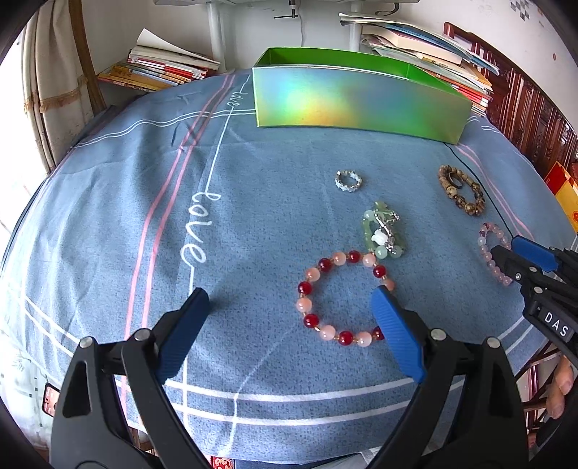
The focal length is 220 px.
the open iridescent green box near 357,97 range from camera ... 199 millimetres
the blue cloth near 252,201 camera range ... 164 millimetres
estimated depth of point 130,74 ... 333 millimetres
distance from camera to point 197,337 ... 104 millimetres
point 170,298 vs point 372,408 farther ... point 170,298
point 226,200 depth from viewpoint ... 165 millimetres
